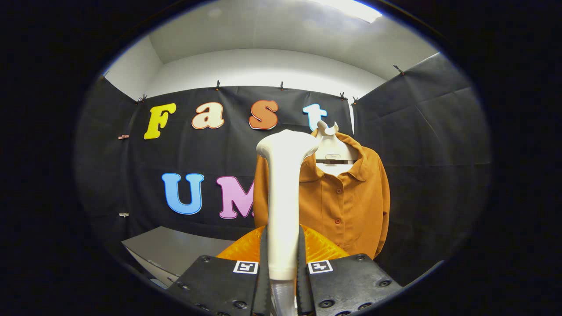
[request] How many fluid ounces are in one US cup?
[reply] 8 fluid ounces
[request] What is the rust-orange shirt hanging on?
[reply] The rust-orange shirt is hanging on a white hanger.
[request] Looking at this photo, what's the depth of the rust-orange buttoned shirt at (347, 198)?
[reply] 37.3 centimetres
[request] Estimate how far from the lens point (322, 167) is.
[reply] 38.8 centimetres
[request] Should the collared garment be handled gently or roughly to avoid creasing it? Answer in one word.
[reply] Gently
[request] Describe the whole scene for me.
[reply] A gripper holds a white object with a rounded top in front of a rust-orange shirt on a hanger. Behind it, black fabric covers the walls, with large colourful letters fixed to it. Pale walls and a ceiling light can be seen above the fabric.
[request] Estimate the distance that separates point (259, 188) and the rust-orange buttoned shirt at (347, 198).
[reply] 24.7 centimetres
